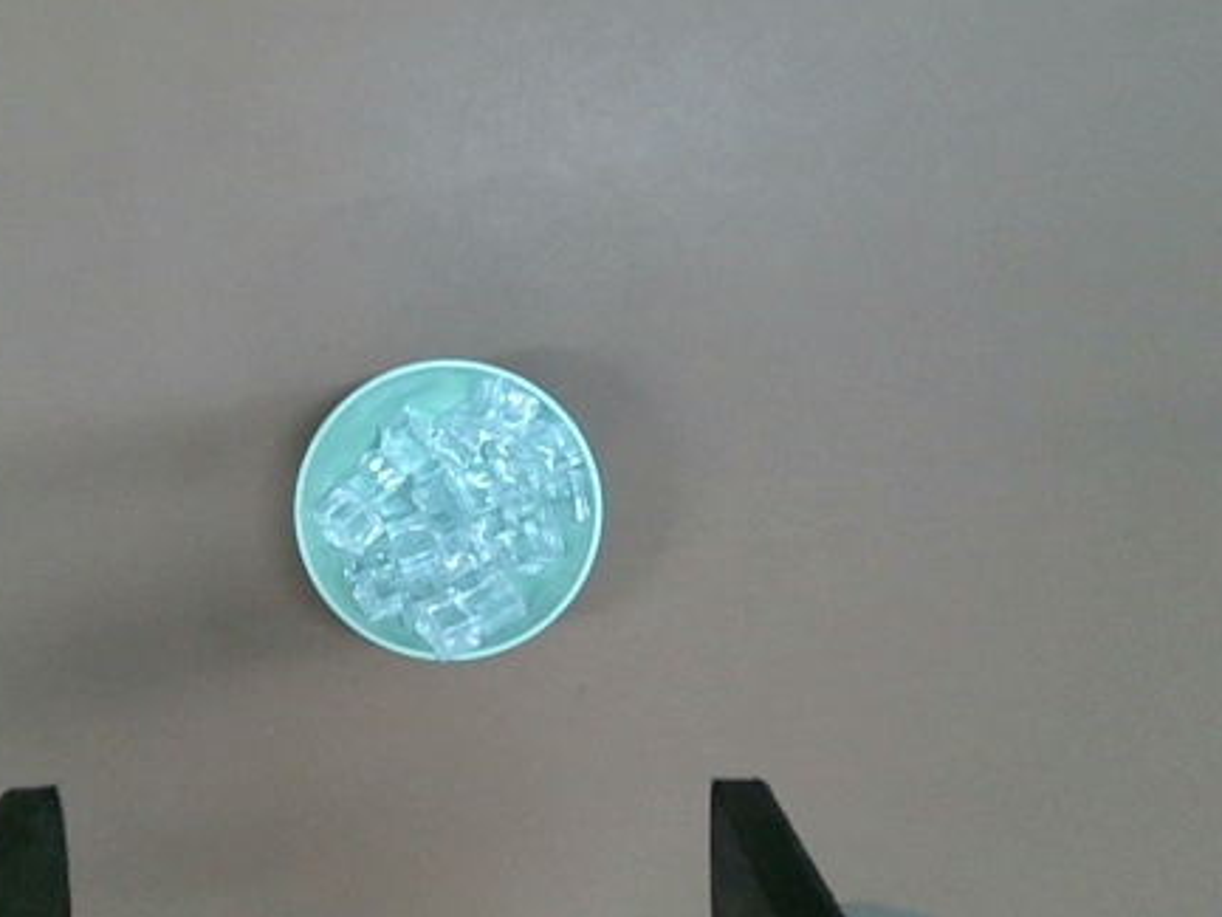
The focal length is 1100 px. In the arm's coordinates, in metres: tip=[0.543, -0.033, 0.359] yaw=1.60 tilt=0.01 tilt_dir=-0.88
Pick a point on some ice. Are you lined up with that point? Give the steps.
Ice: pixel (455, 512)
Going straight down, the gripper lands at: (435, 452)
Gap right in the image ~ 0.008 m
Gap up in the image ~ -0.027 m
Image right, in the arm's axes = (cos(yaw), sin(yaw)) = (cos(1.60), sin(1.60)) = (-0.029, 1.000)
Image up, in the arm's axes = (-sin(yaw), cos(yaw)) = (-1.000, -0.029)
Move = gap right * image right + gap up * image up = 0.008 * (-0.029, 1.000) + (-0.027) * (-1.000, -0.029) = (0.027, 0.009) m
Target = tip + move = (0.543, -0.033) + (0.027, 0.009) = (0.570, -0.024) m
Distance to move = sqrt(0.027**2 + 0.009**2) = 0.028 m
Lined up (within 0.02 m)? 0.028 >= 0.02, so no
